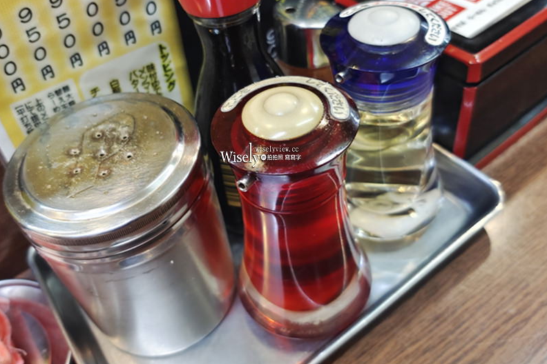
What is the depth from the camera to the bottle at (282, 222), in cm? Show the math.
Edge pixels: (280, 77), (301, 338)
Actual span across the line of sight ≈ 10.7 cm
Apparent span = √((301 − 280)² + (338 − 77)²) = 262 px
Focal length ≈ 470 px
Distance from the camera = focal length × actual span / apparent span = 470 × 10.7 / 262 = 19.2 cm
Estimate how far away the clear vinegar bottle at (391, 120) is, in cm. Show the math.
Edge pixels: (385, 1), (385, 241)
Actual span across the line of sight ≈ 11.0 cm
Apparent span = 241 − 1 = 240 px
Distance from the camera = focal length × actual span / apparent span = 470 × 11.0 / 240 = 21.5 cm
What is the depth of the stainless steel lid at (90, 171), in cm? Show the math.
Edge pixels: (5, 167), (202, 166)
Actual span across the line of sight ≈ 6.8 cm
Apparent span = √((202 − 5)² + (167 − 166)²) = 197 px
Distance from the camera = focal length × actual span / apparent span = 470 × 6.8 / 197 = 16.2 cm
